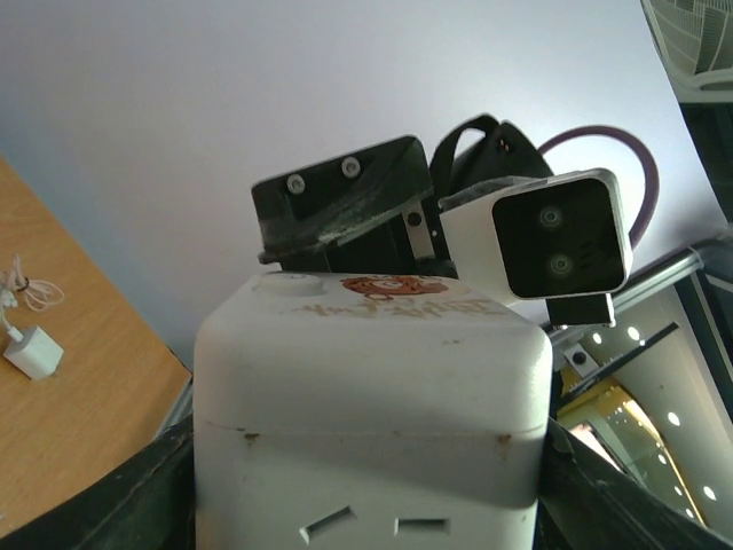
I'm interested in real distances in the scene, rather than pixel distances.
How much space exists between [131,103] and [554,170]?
2.198ft

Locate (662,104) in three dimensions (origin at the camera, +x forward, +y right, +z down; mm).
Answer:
(724, 489, -272)

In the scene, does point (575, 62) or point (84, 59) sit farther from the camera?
point (575, 62)

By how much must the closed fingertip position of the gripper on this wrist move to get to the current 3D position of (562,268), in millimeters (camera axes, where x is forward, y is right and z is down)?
(64, 71, -35)

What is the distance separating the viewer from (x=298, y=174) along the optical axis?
0.167 m

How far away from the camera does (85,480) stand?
0.480 meters

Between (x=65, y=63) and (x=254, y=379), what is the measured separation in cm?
78.4

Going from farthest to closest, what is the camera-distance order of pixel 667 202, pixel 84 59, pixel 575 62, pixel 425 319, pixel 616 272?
1. pixel 667 202
2. pixel 575 62
3. pixel 84 59
4. pixel 616 272
5. pixel 425 319

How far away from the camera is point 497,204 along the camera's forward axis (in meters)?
0.163

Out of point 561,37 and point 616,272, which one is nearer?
point 616,272

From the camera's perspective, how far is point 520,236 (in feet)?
0.533

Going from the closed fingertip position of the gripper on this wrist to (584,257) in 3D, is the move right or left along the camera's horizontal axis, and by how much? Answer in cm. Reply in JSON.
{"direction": "right", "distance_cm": 7.7}

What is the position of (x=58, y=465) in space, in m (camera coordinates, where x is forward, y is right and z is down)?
(0.462, -0.317, 0.202)

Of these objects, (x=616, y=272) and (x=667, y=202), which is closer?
(x=616, y=272)

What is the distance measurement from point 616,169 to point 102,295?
2.752ft

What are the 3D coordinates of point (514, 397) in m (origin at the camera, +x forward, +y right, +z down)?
(0.066, 0.022, 0.019)

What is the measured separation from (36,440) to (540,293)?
52.2cm

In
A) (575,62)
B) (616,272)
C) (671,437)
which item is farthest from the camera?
(671,437)

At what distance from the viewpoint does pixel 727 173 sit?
84.19 inches

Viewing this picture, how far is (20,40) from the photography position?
2.081ft

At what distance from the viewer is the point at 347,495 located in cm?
6.5

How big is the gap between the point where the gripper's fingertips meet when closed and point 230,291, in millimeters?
715

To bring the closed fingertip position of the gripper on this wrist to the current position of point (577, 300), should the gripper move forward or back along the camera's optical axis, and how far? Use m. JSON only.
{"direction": "forward", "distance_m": 0.067}

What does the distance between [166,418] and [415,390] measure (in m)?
0.675

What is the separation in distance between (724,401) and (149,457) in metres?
3.405

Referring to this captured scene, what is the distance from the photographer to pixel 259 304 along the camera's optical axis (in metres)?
0.076

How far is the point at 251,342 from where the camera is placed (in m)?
0.066
